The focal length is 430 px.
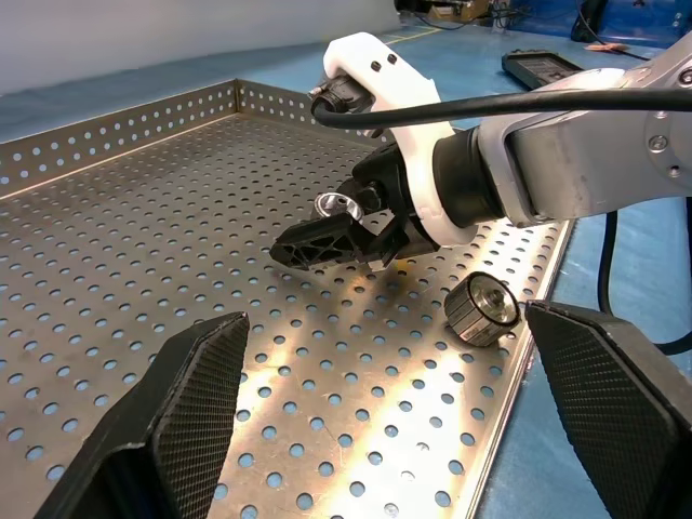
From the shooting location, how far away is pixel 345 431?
0.602ft

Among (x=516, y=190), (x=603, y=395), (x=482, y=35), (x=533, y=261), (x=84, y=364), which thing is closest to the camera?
(x=603, y=395)

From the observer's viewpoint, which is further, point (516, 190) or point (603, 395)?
point (516, 190)

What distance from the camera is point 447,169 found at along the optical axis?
0.664 feet

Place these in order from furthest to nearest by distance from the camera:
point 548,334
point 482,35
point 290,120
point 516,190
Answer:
point 482,35
point 290,120
point 516,190
point 548,334

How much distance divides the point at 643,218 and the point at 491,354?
23.2 centimetres

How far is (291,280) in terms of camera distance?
262 millimetres

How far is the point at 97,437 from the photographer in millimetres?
62

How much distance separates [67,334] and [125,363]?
0.041 meters

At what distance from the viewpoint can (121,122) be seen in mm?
384

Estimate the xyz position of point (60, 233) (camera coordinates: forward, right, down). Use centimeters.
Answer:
(29.2, -19.9, -2.2)

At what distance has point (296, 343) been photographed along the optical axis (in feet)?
0.730

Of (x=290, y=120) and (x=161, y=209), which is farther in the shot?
(x=290, y=120)

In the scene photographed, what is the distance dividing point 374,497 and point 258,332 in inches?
3.99

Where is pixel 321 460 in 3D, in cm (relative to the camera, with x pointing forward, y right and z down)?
(17.3, -1.0, 8.0)

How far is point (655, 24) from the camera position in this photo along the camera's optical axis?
945 millimetres

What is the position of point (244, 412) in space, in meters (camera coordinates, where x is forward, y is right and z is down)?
(0.190, -0.046, 0.067)

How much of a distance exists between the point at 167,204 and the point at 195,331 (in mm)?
269

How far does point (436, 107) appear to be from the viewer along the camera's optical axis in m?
0.148

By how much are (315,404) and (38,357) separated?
13.9 centimetres

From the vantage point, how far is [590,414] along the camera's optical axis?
7.8 cm

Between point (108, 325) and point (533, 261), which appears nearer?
point (108, 325)

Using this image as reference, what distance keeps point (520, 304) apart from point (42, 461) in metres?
0.249
